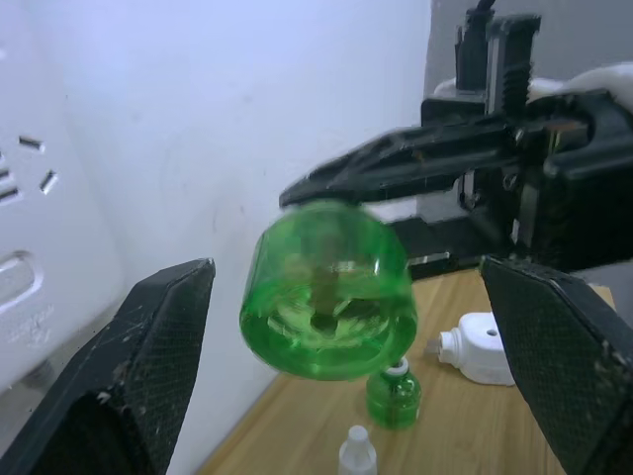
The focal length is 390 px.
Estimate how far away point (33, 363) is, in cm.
13.7
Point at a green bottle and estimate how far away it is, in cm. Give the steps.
Location: (328, 312)
Endpoints: (314, 378), (355, 207)
Span in pixels = √((355 - 314)² + (378 - 207)²) = 176 px
True span ≈ 5.4 cm
Distance from the camera = focal length × true span / span in pixels = 390 × 5.4 / 176 = 12.0 cm
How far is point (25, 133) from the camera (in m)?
0.127
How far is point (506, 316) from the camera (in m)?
0.088
